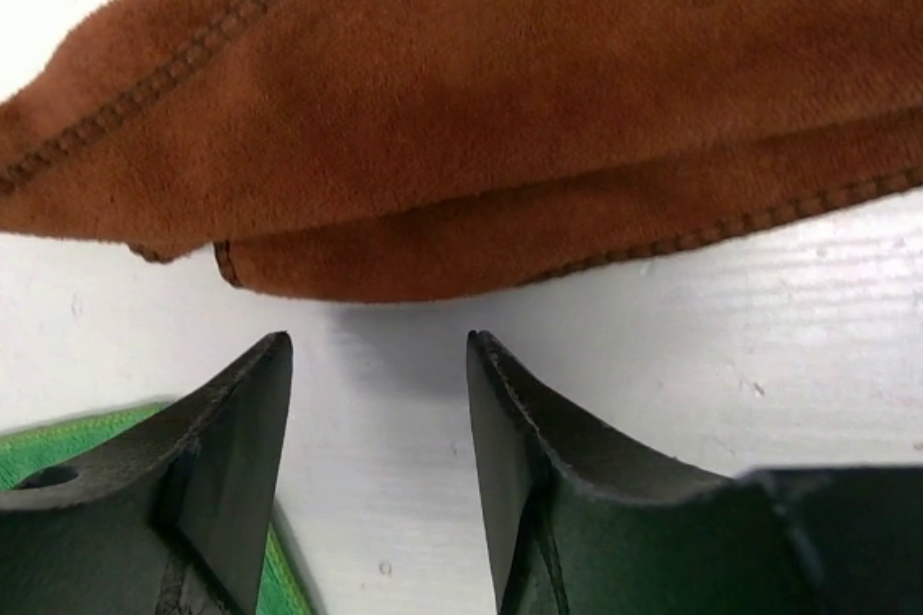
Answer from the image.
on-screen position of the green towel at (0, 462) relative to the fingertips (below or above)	below
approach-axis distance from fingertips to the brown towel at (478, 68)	2.6 cm
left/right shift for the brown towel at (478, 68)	2.1 cm to the right
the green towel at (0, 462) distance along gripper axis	0.5 cm
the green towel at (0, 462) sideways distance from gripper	13.4 cm to the left
